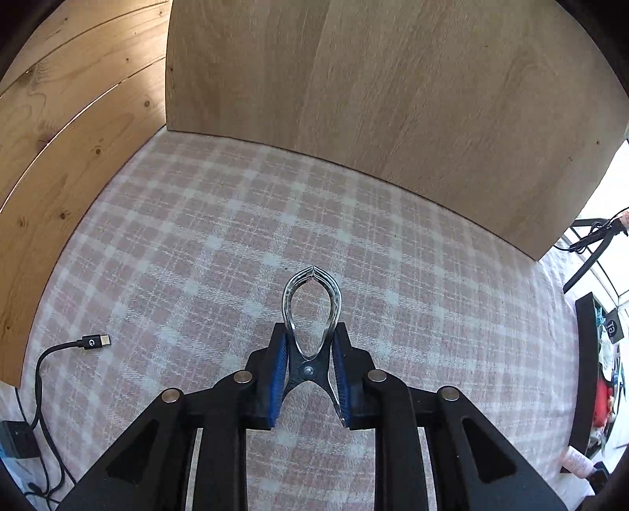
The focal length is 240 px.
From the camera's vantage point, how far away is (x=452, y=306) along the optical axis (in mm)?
182

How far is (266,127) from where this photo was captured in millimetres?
208

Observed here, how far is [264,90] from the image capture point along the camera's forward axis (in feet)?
0.582

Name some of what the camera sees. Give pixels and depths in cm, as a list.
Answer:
- metal spring clamp (311,314): 15.9 cm
- checked bench (196,244): 16.6 cm

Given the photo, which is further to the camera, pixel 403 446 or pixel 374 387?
pixel 374 387

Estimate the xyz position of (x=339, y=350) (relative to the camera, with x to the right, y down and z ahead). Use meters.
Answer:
(0.012, 0.035, 0.097)

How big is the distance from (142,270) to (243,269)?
0.080m

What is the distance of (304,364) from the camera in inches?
4.26

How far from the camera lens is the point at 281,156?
223 mm

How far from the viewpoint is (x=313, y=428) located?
4.95 inches

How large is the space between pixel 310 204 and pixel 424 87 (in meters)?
0.149

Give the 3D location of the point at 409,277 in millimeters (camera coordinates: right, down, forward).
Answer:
(80, 9, 186)

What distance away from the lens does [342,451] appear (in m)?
0.121

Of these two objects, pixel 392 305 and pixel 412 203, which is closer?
pixel 392 305

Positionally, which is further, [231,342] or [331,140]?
[331,140]

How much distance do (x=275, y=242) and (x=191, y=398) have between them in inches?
5.07

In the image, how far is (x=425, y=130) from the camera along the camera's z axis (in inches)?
6.96

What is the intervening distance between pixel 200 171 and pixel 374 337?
207 mm
